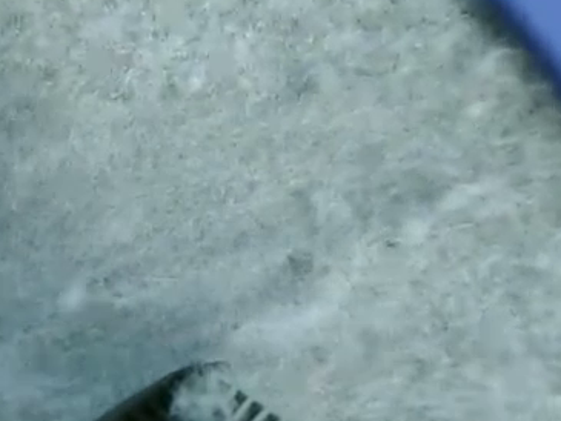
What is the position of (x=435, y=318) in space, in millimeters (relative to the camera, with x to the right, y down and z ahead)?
(30, 21, 134)

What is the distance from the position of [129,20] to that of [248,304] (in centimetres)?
7.1

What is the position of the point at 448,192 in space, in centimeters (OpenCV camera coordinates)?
(3.2, -0.3, 13.9)

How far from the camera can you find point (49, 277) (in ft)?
0.496

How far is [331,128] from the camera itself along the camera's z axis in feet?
0.479

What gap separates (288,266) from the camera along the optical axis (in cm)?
14.1

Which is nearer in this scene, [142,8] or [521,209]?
[521,209]

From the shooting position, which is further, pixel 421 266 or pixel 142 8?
pixel 142 8

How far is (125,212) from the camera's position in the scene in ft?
0.495

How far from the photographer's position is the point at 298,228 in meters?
0.143

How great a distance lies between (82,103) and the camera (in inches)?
6.24

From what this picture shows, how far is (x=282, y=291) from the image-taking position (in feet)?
0.461

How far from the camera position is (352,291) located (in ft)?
0.453

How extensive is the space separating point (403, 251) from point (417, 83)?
3.4cm

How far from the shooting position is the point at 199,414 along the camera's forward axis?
112 mm

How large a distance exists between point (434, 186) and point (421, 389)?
3.9 centimetres

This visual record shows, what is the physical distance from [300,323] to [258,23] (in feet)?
0.213

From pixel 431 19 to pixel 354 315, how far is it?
62 millimetres

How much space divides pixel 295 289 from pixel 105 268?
4.3 centimetres

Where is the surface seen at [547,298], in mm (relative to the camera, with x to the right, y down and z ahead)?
(49, 16, 131)
